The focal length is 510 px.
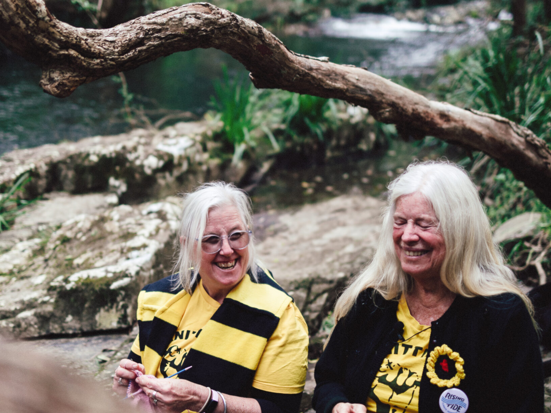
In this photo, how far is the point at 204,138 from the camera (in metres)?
5.73

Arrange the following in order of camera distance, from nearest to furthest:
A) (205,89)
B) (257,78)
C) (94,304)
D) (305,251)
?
(257,78), (94,304), (305,251), (205,89)

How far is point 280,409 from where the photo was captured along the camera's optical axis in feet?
5.37

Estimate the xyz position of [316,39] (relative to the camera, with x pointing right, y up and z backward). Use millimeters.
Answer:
(1169, 4759, -14920)

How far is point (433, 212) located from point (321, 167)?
16.2 feet

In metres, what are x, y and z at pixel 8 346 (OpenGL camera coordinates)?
(-0.28, -0.14, -0.51)

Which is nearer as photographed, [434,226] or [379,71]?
[434,226]

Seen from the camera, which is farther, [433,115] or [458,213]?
[433,115]

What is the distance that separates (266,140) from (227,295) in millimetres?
4743

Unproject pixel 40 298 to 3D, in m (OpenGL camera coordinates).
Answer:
(-1.36, -0.53, -2.89)

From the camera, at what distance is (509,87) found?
4.78 metres

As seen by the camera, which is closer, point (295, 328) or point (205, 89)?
point (295, 328)

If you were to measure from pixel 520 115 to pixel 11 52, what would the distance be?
12119 mm

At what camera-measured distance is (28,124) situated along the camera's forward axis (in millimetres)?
7184

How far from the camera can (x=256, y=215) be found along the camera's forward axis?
17.0ft

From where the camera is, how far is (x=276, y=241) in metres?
4.36

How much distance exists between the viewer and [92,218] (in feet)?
12.2

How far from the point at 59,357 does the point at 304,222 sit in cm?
268

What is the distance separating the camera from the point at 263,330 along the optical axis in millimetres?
1686

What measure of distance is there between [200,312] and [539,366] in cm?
109

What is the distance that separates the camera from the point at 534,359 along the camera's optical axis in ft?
4.91

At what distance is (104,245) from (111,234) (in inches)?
5.7

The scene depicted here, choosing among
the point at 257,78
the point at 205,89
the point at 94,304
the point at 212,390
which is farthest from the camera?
the point at 205,89
